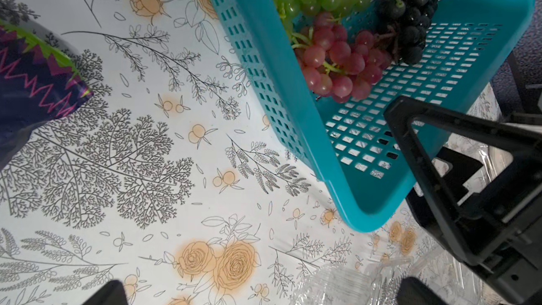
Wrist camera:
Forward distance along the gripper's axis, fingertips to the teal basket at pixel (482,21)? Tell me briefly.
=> That'd be 277 mm.
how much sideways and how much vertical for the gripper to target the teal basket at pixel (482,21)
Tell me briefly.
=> Shift 257 mm to the right and 49 mm up.
